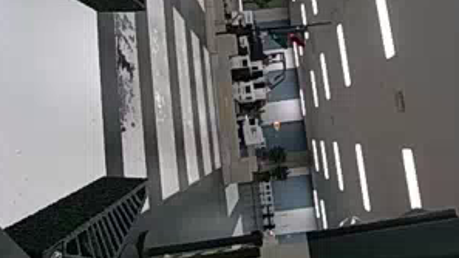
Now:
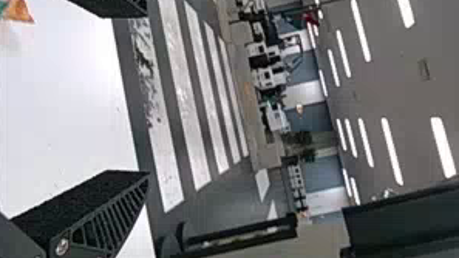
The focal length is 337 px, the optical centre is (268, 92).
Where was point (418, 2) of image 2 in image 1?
[399, 36]
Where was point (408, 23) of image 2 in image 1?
[389, 55]
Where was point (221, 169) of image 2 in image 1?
[191, 179]
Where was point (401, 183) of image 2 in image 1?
[368, 209]
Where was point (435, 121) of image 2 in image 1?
[406, 152]
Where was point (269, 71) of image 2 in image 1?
[250, 85]
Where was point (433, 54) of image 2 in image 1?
[409, 87]
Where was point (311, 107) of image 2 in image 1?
[288, 125]
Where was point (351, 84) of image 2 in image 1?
[330, 107]
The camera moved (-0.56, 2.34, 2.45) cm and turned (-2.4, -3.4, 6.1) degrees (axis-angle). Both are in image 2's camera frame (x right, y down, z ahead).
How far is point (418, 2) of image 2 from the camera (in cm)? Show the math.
Same point in image 1: (399, 36)
Lens distortion: small
Corrected for the turn = (399, 36) rotated by (2.4, 3.4, -6.1) degrees = (416, 5)
Shift in y = 5 - 2 = 3 px, too small to triangulate
Estimated depth ≈ 380.5 cm
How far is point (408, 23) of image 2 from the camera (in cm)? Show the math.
Same point in image 1: (389, 55)
Lens distortion: small
Corrected for the turn = (389, 55) rotated by (2.4, 3.4, -6.1) degrees = (407, 25)
Shift in y = 25 - 23 = 2 px, too small to triangulate
Estimated depth ≈ 414.1 cm
